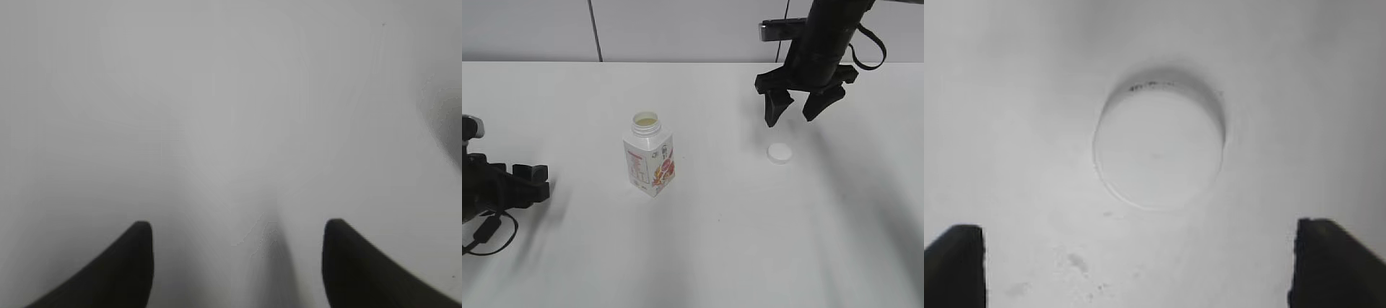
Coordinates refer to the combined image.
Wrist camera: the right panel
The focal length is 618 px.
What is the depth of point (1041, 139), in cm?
20.0
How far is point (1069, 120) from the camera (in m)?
0.20
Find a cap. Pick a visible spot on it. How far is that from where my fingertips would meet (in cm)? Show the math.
Where the fingertips would meet: pixel (1140, 268), depth ≈ 12.1 cm
Cap: pixel (1159, 144), depth ≈ 19.6 cm
Ahead = object depth - fingertip depth = 19.6 - 12.1 = 7.5 cm
Right of the fingertips ≈ 0.5 cm
Down from the fingertips ≈ -2.4 cm
Distance = √(ahead² + right² + down²) = √(7.5² + 0.5² + (-2.4)²) = 7.9 cm
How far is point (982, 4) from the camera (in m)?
0.19
